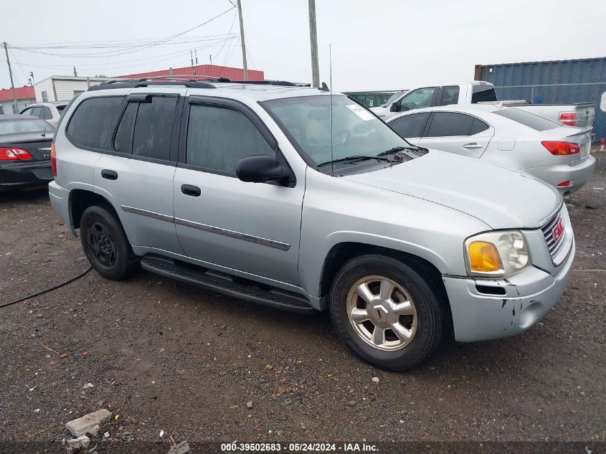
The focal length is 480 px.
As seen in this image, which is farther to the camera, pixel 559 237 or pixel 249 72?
pixel 249 72

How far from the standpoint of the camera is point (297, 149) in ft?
11.0

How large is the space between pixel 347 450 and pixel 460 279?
1.10 m

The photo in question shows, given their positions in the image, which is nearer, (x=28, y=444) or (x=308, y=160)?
(x=28, y=444)

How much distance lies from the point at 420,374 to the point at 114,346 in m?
2.28

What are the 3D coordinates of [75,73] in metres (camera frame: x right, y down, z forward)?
(-27.22, -18.37, 57.72)

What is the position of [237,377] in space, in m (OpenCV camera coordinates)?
(-0.43, 1.00, 3.20)

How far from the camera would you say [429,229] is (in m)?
2.74

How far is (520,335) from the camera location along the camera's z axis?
3547 millimetres

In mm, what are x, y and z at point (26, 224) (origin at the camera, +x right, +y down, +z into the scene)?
(-4210, -33, 7352)

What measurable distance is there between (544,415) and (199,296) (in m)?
2.96

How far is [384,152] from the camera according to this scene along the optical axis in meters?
3.80

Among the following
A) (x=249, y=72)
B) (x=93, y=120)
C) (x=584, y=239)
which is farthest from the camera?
(x=249, y=72)

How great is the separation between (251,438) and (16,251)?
4866 millimetres

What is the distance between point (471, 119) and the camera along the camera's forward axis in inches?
257

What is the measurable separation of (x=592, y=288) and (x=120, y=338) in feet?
13.3

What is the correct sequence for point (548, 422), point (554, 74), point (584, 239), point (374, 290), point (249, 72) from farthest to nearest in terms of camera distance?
1. point (249, 72)
2. point (554, 74)
3. point (584, 239)
4. point (374, 290)
5. point (548, 422)

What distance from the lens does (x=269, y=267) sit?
3.49m

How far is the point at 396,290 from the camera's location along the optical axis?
3.02 meters

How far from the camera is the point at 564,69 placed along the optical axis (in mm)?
15039

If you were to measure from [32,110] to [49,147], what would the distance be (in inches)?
320

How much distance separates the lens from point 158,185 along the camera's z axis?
12.9ft

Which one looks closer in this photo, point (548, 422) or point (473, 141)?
point (548, 422)
